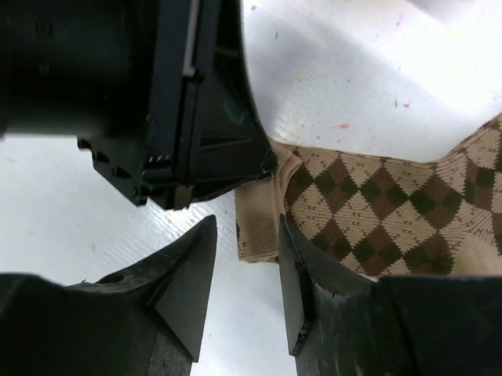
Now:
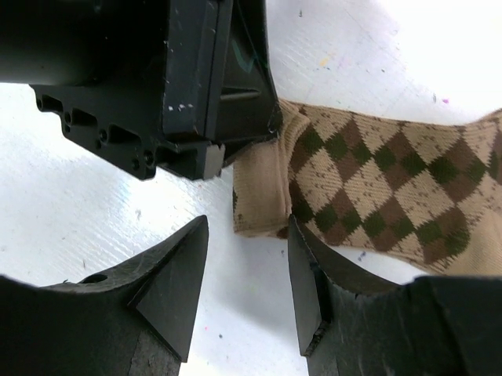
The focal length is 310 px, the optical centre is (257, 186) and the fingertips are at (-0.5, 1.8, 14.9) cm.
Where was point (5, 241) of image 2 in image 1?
[33, 228]
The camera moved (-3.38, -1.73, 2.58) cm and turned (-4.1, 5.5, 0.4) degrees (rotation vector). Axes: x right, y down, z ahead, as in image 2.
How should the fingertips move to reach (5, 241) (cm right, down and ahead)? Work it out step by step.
Same point in image 1: (33, 228)
Lens distortion: small
Without the rotation = (33, 228) rotated by (4.1, -5.5, -0.4) degrees = (-14, 210)
Parallax in y = 210 − 241 = -31 px
Pixels from centre = 210 − 186 = 24 px
Depth = (focal length × move down − pixels from centre × move ahead) ÷ parallax = (310 × (-1.73) − 24 × 2.58) ÷ (-31) = (-536.3 − 61.92) ÷ (-31) = -598.22 ÷ (-31) = 19.3 cm
Right of the camera ≈ -16.0 cm
Down from the camera ≈ 3.5 cm
From the fingertips = (right, down, depth) − fingertips = (-16.0, 3.5, 19.3) − (-0.5, 1.8, 14.9) = (-15.5, 1.7, 4.4) cm
Between the fingers? no
